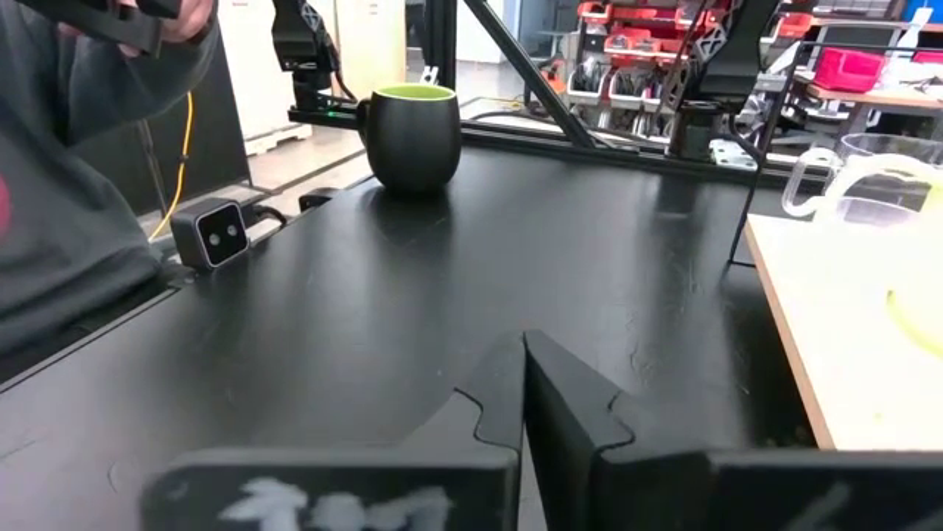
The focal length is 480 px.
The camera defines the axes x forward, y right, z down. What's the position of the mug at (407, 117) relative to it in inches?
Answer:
(17.8, -2.5, -5.6)
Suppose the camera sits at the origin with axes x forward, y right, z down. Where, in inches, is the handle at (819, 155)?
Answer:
(11.6, 8.4, -2.7)
